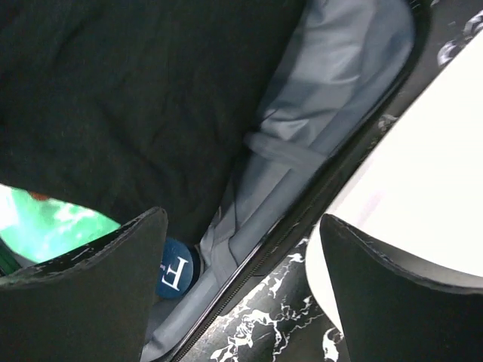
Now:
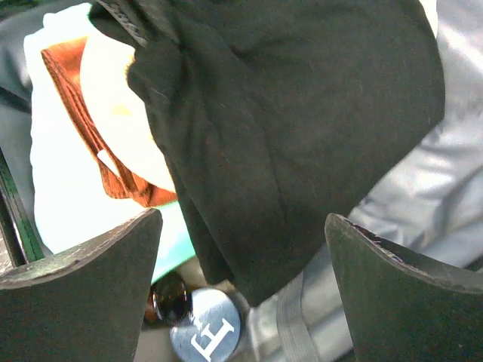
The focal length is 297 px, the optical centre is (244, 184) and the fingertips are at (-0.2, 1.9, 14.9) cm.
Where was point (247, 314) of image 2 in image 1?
[199, 246]
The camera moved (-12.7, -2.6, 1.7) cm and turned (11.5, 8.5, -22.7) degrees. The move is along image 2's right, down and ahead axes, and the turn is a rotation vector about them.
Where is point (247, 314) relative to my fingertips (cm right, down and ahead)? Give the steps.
Match in image 1: (199, 246)
Lens distortion: small
Corrected for the turn = (199, 246) rotated by (-11.5, -8.5, 22.7) degrees = (114, 280)
Parallax in x = 114 − 247 = -133 px
Pixels from centre = 114 − 244 = -130 px
Depth = (focal length × move right − pixels from centre × move ahead) / parallax = (297 × (-12.7) − (-130) × 1.7) / (-133) = (-3771.9 − (-221)) / (-133) = -3550.9 / (-133) = 26.7 cm
Right of the camera ≈ 0.3 cm
Down from the camera ≈ 11.9 cm
Offset = (right, down, depth) − fingertips = (0.3, 11.9, 26.7) − (-0.2, 1.9, 14.9) = (0.5, 10.0, 11.8) cm
If I closed now, would that point be between the fingertips? no
